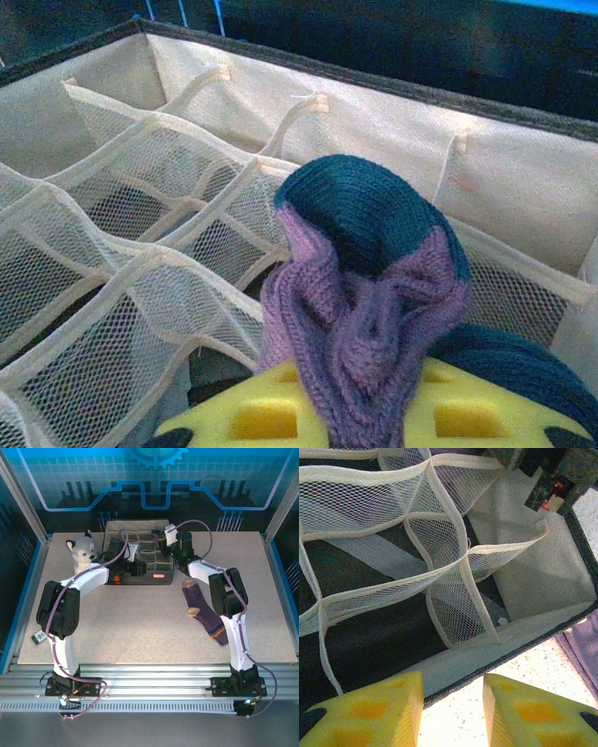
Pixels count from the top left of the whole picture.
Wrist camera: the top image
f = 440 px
**Question:** wrist cam: the rolled purple sock located at (365, 292) above or below the jaws' center line, how far
Answer in mm. Return JSON. Use signs: + is up.
**Answer:** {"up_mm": 20}

